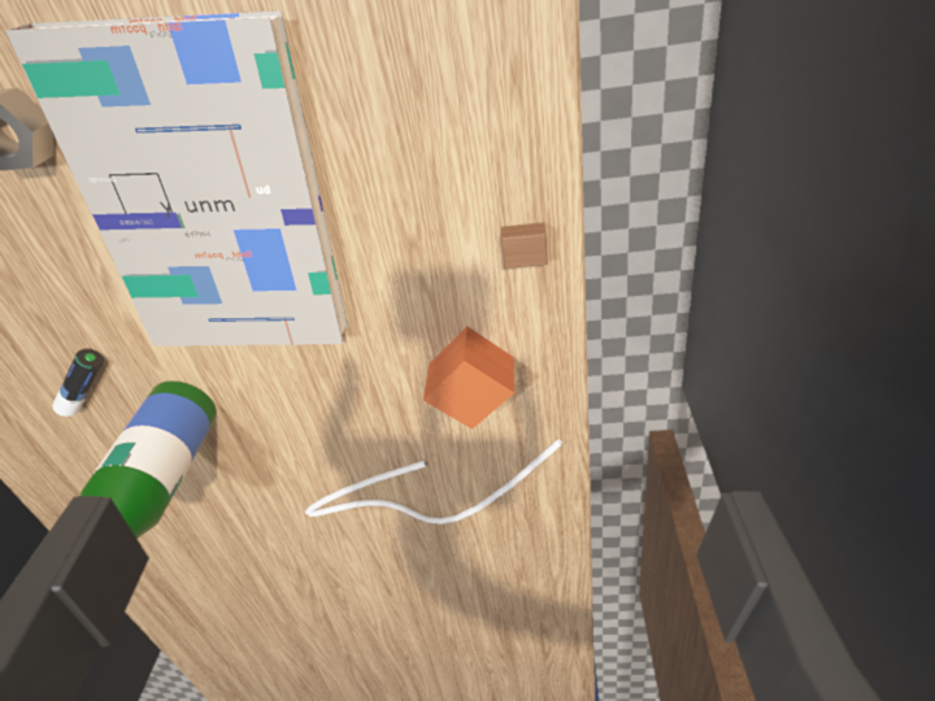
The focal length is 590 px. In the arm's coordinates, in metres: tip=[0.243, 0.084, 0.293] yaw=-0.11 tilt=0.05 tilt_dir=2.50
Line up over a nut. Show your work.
Nut: pixel (26, 130)
Going straight down, the gripper lands at: (475, 97)
Offset right in the picture ~ -0.245 m
Offset up in the picture ~ -0.013 m
Picture right, in the arm's axes = (cos(yaw), sin(yaw)) = (cos(-0.11), sin(-0.11)) = (0.994, -0.110)
Picture up, in the arm's axes = (-sin(yaw), cos(yaw)) = (0.110, 0.994)
Move = offset right * picture right + offset up * picture up = -0.245 * (0.994, -0.110) + (-0.013) * (0.110, 0.994) = (-0.245, 0.014) m
Goal = tip + move = (0.243, 0.084) + (-0.245, 0.014) = (-0.002, 0.098) m
Length of the move = sqrt((-0.245)**2 + 0.014**2) = 0.245 m
Lined up before the move (within 0.02 m)? 0.245 >= 0.02, so no
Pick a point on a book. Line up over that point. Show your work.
Book: pixel (194, 172)
Going straight down, the gripper lands at: (475, 97)
Offset right in the picture ~ -0.158 m
Offset up in the picture ~ -0.036 m
Picture right, in the arm's axes = (cos(yaw), sin(yaw)) = (cos(-0.11), sin(-0.11)) = (0.994, -0.110)
Picture up, in the arm's axes = (-sin(yaw), cos(yaw)) = (0.110, 0.994)
Move = offset right * picture right + offset up * picture up = -0.158 * (0.994, -0.110) + (-0.036) * (0.110, 0.994) = (-0.161, -0.018) m
Goal = tip + move = (0.243, 0.084) + (-0.161, -0.018) = (0.082, 0.066) m
Length of the move = sqrt((-0.161)**2 + (-0.018)**2) = 0.162 m
Lined up before the move (within 0.02 m)? 0.162 >= 0.02, so no
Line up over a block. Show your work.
Block: pixel (523, 245)
Going straight down, the gripper lands at: (475, 97)
Offset right in the picture ~ 0.030 m
Offset up in the picture ~ -0.081 m
Picture right, in the arm's axes = (cos(yaw), sin(yaw)) = (cos(-0.11), sin(-0.11)) = (0.994, -0.110)
Picture up, in the arm's axes = (-sin(yaw), cos(yaw)) = (0.110, 0.994)
Move = offset right * picture right + offset up * picture up = 0.030 * (0.994, -0.110) + (-0.081) * (0.110, 0.994) = (0.021, -0.084) m
Goal = tip + move = (0.243, 0.084) + (0.021, -0.084) = (0.264, 0.000) m
Length of the move = sqrt(0.021**2 + (-0.084)**2) = 0.087 m
Lined up before the move (within 0.02 m)? 0.087 >= 0.02, so no
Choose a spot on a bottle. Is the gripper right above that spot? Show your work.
Bottle: pixel (153, 453)
Going straight down, the gripper lands at: (475, 97)
Offset right in the picture ~ -0.220 m
Offset up in the picture ~ -0.216 m
Picture right, in the arm's axes = (cos(yaw), sin(yaw)) = (cos(-0.11), sin(-0.11)) = (0.994, -0.110)
Picture up, in the arm's axes = (-sin(yaw), cos(yaw)) = (0.110, 0.994)
Move = offset right * picture right + offset up * picture up = -0.220 * (0.994, -0.110) + (-0.216) * (0.110, 0.994) = (-0.242, -0.191) m
Goal = tip + move = (0.243, 0.084) + (-0.242, -0.191) = (0.001, -0.107) m
Length of the move = sqrt((-0.242)**2 + (-0.191)**2) = 0.308 m
Lined up (within 0.02 m)? 0.308 >= 0.02, so no
